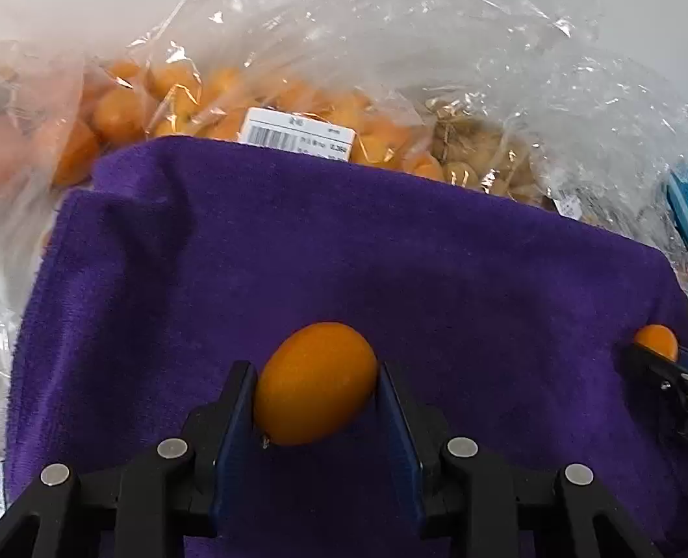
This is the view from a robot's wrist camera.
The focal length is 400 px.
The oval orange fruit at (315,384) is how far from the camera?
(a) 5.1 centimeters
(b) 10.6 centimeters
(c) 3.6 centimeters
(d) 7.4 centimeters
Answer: (b) 10.6 centimeters
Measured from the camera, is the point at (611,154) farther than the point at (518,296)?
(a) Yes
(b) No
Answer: (a) Yes
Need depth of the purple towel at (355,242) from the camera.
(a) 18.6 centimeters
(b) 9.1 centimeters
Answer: (a) 18.6 centimeters
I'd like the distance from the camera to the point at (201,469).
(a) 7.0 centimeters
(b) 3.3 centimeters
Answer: (a) 7.0 centimeters
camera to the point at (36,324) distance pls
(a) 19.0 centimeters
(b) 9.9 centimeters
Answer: (b) 9.9 centimeters
